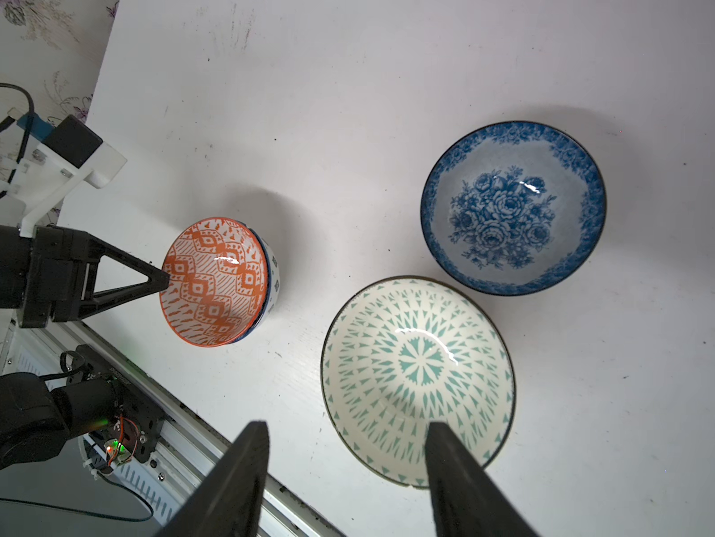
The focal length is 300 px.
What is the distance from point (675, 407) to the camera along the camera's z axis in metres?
0.229

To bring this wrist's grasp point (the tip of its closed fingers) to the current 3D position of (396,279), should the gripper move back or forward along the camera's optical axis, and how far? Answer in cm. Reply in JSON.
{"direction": "forward", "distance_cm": 9.5}

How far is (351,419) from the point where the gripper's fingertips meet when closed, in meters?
0.118

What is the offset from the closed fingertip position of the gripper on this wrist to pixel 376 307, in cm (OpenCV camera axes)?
(1.8, -2.4, 12.2)

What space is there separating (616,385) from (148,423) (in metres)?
0.499

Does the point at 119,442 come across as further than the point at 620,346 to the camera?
Yes

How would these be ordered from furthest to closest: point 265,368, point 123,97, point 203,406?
point 123,97 → point 203,406 → point 265,368

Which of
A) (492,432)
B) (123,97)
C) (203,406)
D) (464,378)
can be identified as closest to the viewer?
(492,432)

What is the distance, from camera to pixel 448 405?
21.7cm

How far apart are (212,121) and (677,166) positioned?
469 millimetres

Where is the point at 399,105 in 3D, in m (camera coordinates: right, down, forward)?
(0.042, -0.154, 0.307)

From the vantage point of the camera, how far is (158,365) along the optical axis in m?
0.391

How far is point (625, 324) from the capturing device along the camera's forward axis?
241 mm

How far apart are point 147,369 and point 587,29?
0.590 meters

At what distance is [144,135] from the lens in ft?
1.408

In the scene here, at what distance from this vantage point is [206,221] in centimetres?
30.0

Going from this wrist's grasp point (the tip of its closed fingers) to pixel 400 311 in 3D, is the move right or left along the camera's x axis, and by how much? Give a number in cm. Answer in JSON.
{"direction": "right", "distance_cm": 3.7}

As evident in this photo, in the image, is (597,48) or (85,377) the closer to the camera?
(597,48)

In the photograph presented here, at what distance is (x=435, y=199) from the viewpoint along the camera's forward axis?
0.820 ft

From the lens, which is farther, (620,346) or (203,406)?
(203,406)

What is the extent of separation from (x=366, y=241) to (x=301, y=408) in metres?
0.180

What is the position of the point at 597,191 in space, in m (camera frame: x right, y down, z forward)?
(0.156, -0.047, 0.206)

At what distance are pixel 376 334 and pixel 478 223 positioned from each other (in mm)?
128

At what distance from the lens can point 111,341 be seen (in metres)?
0.423

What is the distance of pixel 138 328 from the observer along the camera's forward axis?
0.407m

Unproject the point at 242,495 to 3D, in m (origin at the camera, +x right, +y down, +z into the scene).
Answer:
(-0.031, 0.057, 0.080)

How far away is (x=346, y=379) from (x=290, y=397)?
142mm
